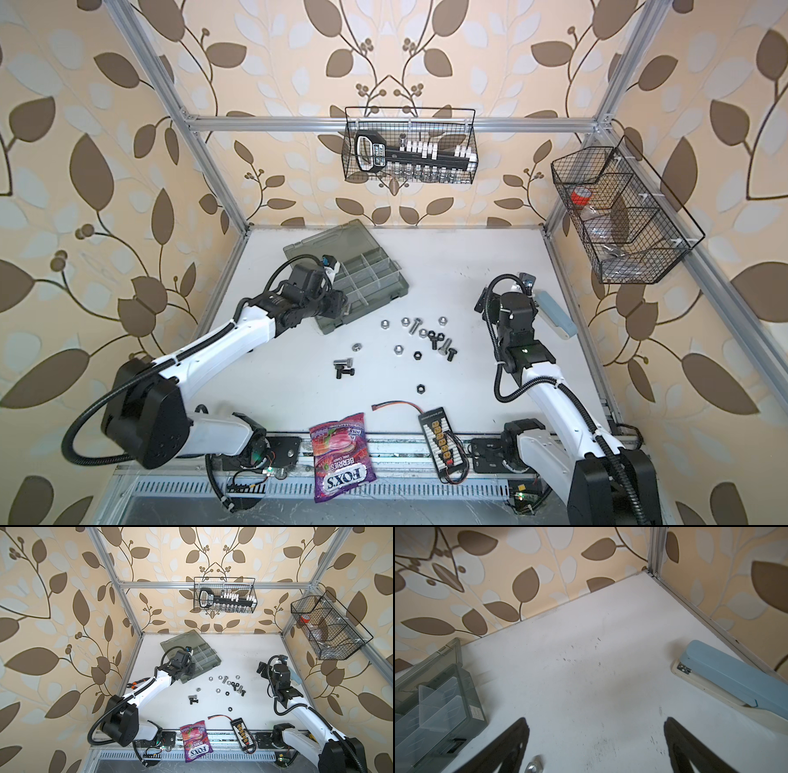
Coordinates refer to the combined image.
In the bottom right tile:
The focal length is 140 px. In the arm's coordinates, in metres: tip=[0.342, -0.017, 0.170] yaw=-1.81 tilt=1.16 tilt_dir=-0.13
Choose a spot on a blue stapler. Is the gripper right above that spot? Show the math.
Blue stapler: at (735, 680)
Where the gripper would land: (620, 750)
Gap right in the picture ≈ 0.164 m
Gap up in the picture ≈ 0.065 m
Picture right, in the arm's axes = (cos(yaw), sin(yaw)) = (cos(-1.81), sin(-1.81)) = (-0.237, -0.972)
Picture up, in the arm's axes = (-sin(yaw), cos(yaw)) = (0.972, -0.237)
Move = gap right × picture right + gap up × picture up = 0.164 × (-0.237, -0.972) + 0.065 × (0.972, -0.237) = (0.024, -0.175) m
Goal = tip + move = (0.342, -0.017) + (0.024, -0.175) = (0.366, -0.192) m
Distance to move = √(0.024² + (-0.175)²) = 0.177 m
Lined up (within 0.02 m)? 0.177 ≥ 0.02, so no
